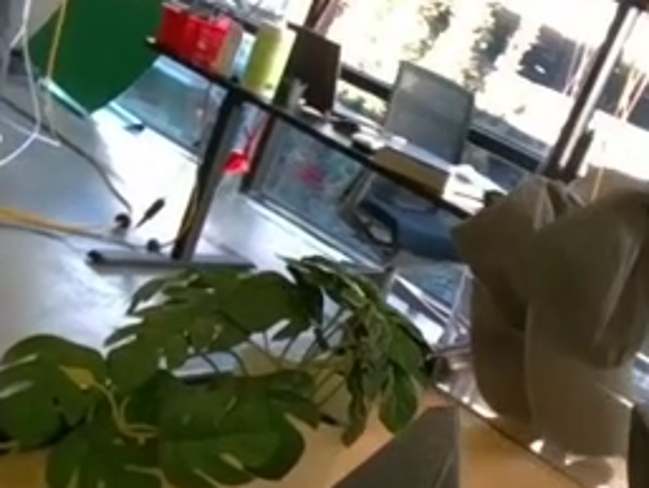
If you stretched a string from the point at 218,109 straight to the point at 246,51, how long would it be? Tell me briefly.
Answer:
Roughly 0.51 m in a straight line.
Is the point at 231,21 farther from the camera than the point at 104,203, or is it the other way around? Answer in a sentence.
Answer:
The point at 104,203 is the farther one.
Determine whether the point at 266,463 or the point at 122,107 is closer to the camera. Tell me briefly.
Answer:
Closer: the point at 266,463
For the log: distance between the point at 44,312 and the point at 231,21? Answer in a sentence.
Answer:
My estimate is 1.03 m.
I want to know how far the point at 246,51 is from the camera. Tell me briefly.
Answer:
2.58 m, roughly.
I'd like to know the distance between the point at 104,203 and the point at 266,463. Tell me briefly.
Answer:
3.36 m
